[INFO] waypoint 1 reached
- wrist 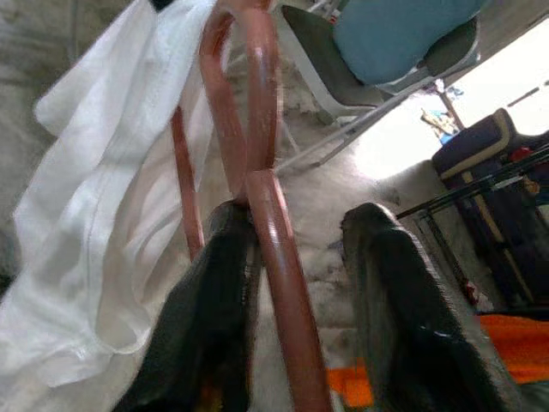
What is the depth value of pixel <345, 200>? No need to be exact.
140 centimetres

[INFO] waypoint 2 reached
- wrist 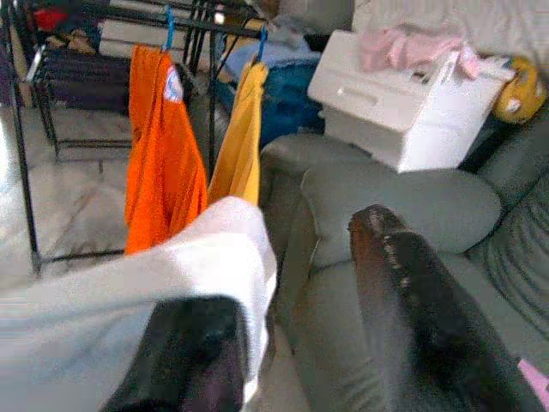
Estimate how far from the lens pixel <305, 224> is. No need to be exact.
79 centimetres

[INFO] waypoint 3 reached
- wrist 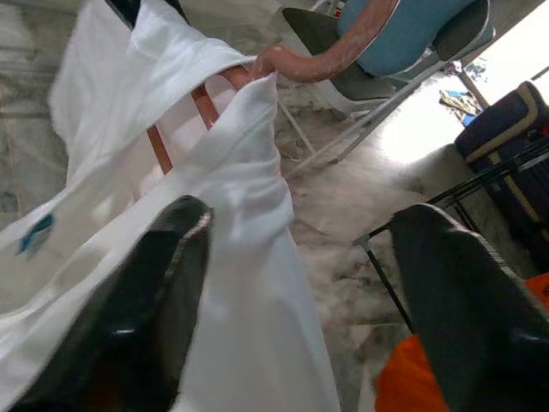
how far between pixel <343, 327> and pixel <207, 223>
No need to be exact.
102 centimetres

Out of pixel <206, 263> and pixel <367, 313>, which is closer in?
Pixel <206, 263>

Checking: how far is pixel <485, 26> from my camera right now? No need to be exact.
92 centimetres

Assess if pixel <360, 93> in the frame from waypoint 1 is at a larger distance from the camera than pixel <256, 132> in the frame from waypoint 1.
Yes

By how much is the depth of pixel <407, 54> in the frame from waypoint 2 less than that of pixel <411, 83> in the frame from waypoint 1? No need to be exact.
24 centimetres

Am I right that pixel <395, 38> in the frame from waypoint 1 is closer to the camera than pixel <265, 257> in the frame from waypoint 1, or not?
No

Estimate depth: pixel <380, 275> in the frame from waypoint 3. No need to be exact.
119 centimetres

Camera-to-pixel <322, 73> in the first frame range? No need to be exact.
92 centimetres

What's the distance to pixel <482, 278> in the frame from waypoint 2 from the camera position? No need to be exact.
87 centimetres

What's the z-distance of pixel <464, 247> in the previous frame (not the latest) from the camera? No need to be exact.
93 centimetres

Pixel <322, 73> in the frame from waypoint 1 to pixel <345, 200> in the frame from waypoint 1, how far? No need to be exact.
61 centimetres

